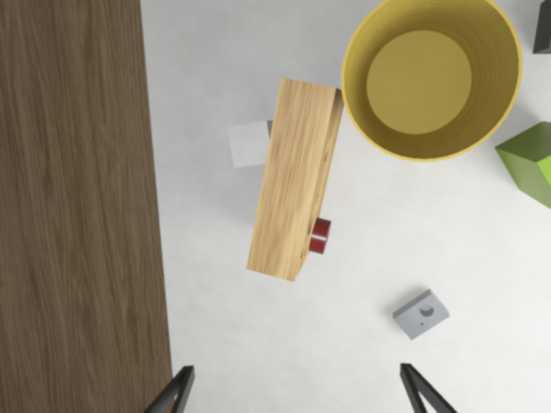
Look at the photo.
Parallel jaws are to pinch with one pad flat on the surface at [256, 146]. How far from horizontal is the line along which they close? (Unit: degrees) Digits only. 90
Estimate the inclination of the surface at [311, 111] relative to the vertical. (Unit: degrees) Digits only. 90
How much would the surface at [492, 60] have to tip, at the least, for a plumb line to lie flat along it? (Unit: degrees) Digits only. 7
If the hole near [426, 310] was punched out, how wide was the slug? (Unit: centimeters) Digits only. 1.7
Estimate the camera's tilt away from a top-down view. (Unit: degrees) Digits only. 18
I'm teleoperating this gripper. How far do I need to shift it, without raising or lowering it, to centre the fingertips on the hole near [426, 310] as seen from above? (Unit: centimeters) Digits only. 20.0
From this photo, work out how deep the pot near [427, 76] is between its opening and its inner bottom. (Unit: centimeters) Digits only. 13.1
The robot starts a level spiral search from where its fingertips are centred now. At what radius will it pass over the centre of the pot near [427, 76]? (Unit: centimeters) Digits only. 11.9
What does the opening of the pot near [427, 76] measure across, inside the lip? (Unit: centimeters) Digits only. 15.2
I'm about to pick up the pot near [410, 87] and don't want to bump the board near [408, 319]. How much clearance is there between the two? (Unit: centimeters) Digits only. 19.7
